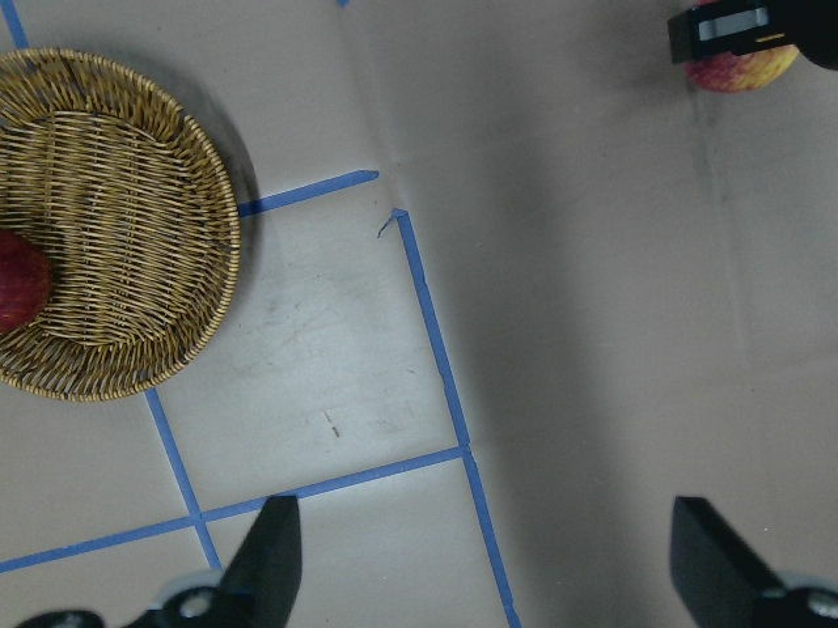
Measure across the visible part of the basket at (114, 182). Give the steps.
Physical span: about 23.3 cm
Edge pixels: (119, 66), (119, 397)
Span in pixels = 397 - 66 = 331 px
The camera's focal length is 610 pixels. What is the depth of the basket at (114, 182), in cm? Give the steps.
Distance = focal length * physical span / span in pixels = 610 * 23.3 / 331 = 42.9 cm
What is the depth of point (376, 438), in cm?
49.8
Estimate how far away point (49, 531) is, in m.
0.511
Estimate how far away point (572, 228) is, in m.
0.468
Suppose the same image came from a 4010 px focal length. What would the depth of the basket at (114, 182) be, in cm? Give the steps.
Distance = focal length * physical span / span in pixels = 4010 * 23.3 / 331 = 282.3 cm
